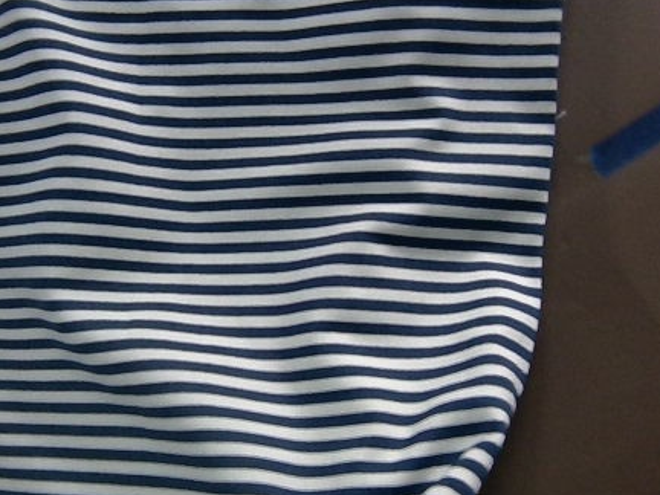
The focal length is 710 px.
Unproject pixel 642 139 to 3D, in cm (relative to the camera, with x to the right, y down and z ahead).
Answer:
(9.4, -3.2, 22.0)

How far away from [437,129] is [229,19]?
76 mm

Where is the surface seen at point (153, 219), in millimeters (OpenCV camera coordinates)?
(-57, -9, 228)

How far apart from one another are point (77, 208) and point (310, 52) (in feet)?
0.296

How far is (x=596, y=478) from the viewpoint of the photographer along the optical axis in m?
0.223

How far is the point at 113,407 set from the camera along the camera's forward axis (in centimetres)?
23.3

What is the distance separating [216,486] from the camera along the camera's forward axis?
224 millimetres

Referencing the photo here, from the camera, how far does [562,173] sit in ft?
0.725

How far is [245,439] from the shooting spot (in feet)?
0.742

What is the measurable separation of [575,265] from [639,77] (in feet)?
0.194

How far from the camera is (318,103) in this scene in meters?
0.229

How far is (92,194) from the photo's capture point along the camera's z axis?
225mm

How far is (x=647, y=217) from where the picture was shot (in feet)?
0.725

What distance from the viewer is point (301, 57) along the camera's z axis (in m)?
0.229

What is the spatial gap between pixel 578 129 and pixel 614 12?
1.40 inches

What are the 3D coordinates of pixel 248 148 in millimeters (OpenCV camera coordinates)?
(-26, -32, 229)

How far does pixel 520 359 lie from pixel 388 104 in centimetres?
9.0

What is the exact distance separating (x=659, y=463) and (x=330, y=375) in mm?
106
